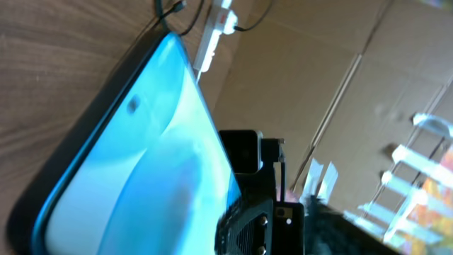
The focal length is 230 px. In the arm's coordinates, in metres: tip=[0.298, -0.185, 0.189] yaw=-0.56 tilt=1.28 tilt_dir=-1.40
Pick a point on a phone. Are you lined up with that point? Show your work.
Phone: pixel (145, 159)
Spot straight below the gripper: (200, 197)
Offset right in the picture ≈ 0.003 m
Offset up in the picture ≈ 0.036 m
Picture right, in the arm's axes = (cos(yaw), sin(yaw)) = (cos(-0.56), sin(-0.56)) = (0.847, -0.531)
Picture up, in the arm's axes = (-sin(yaw), cos(yaw)) = (0.531, 0.847)
Move = offset right × picture right + offset up × picture up = 0.003 × (0.847, -0.531) + 0.036 × (0.531, 0.847) = (0.022, 0.029) m
Goal = tip + move = (0.298, -0.185) + (0.022, 0.029) = (0.320, -0.156) m
Length of the move = √(0.022² + 0.029²) = 0.036 m
Lined up (within 0.02 m)? 0.036 ≥ 0.02, so no
